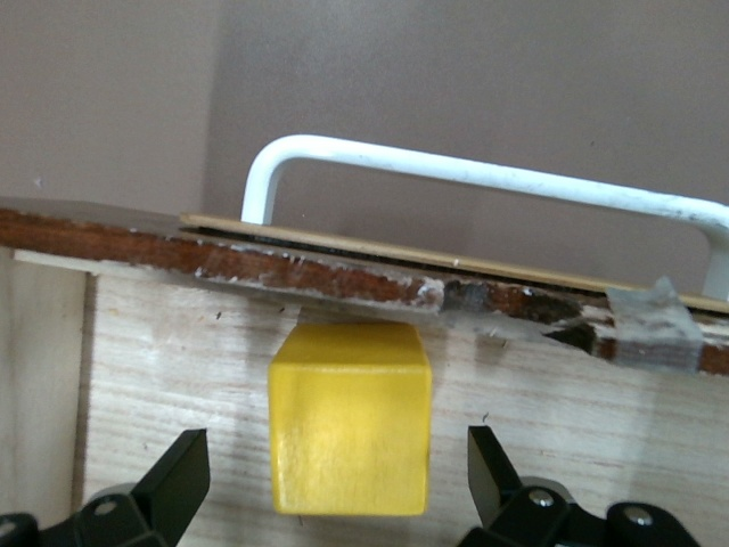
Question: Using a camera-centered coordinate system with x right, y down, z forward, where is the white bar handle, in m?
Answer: (0.104, -0.018, 0.134)

